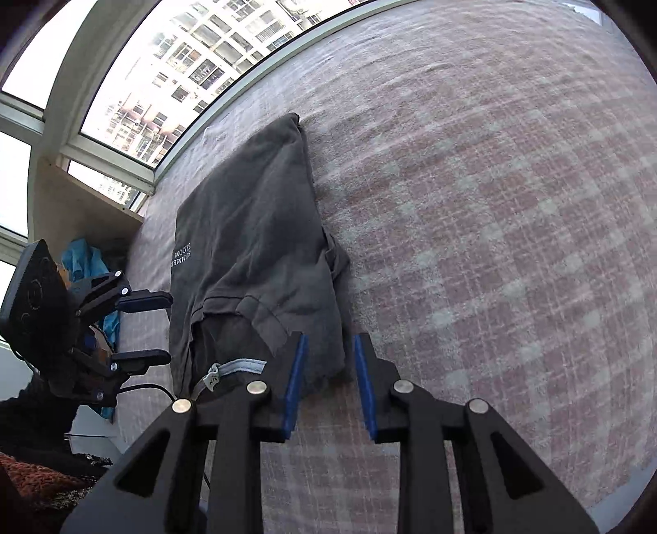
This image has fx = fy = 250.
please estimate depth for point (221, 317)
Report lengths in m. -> 0.198
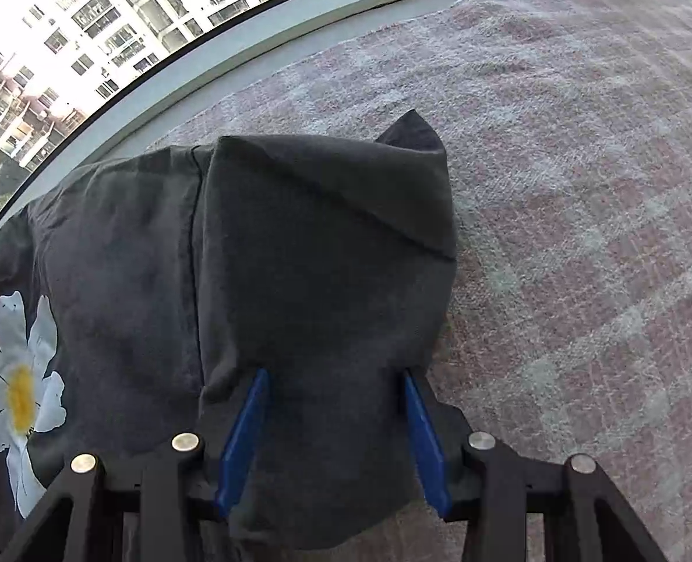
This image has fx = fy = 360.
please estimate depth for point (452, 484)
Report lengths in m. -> 0.064
